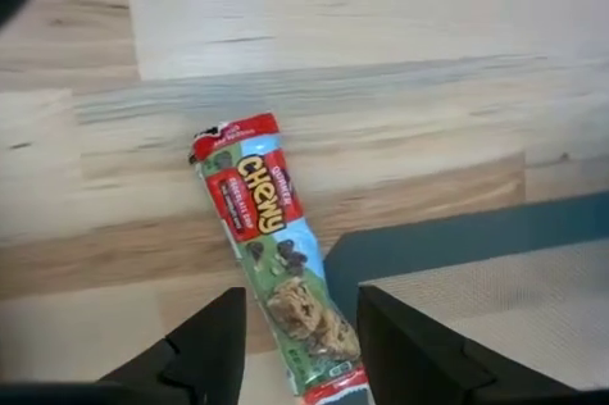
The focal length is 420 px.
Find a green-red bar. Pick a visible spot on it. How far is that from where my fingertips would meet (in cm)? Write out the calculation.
Where the fingertips would meet: at (305, 307), depth ≈ 11.0 cm
Green-red bar: at (280, 262), depth ≈ 18.6 cm
Ahead = object depth − fingertip depth = 18.6 − 11.0 = 7.6 cm
Right of the fingertips ≈ -0.4 cm
Down from the fingertips ≈ -0.7 cm
Total distance = √(ahead² + right² + down²) = √(7.6² + (-0.4)² + (-0.7)²) = 7.6 cm
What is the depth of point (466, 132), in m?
0.206
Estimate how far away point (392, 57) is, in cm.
19.4
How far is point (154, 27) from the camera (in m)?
0.176
